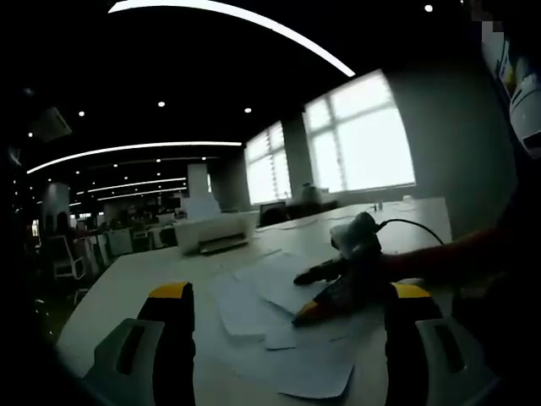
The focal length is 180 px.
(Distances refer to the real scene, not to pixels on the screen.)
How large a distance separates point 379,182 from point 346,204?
2.217ft

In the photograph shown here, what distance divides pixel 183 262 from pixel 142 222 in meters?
4.903

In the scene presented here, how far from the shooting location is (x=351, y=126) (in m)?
2.508

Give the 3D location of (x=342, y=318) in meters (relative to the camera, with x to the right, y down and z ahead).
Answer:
(0.086, 0.173, 0.218)

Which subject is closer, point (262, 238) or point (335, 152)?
point (262, 238)

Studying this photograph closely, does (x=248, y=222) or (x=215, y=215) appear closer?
(x=248, y=222)

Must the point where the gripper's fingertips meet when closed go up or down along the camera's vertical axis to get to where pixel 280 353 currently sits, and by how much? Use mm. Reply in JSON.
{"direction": "down", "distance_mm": 137}

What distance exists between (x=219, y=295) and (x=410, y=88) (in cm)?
289.4

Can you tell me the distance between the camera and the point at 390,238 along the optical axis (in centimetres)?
54.7

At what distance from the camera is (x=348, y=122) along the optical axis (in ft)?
8.290

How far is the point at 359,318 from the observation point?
0.208 meters

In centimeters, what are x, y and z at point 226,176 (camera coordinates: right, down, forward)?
(-205.3, -93.6, 593.1)

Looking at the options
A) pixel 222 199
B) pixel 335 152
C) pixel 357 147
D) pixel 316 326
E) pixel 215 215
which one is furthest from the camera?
pixel 222 199

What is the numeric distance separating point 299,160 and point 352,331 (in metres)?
3.382

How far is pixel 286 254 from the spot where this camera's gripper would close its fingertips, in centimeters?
49.7

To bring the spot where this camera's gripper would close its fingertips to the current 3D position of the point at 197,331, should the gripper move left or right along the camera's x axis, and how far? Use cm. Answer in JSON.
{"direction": "left", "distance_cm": 13.9}

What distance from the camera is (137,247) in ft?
11.700

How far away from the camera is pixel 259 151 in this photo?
14.628 feet

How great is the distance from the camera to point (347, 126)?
255.0cm

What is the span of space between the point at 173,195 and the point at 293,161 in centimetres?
400.8

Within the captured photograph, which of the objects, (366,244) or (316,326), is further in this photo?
(366,244)

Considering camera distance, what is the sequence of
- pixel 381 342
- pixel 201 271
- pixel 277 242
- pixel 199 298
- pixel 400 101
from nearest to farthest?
pixel 381 342 → pixel 199 298 → pixel 201 271 → pixel 277 242 → pixel 400 101

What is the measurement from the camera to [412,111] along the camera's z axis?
5.561ft

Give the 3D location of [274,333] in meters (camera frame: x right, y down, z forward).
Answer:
(-0.016, 0.188, 0.207)

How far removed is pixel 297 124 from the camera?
335.6cm

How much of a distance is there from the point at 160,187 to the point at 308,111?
5231 millimetres

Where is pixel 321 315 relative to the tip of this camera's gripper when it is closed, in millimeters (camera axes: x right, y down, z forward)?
(58, 121, 106)
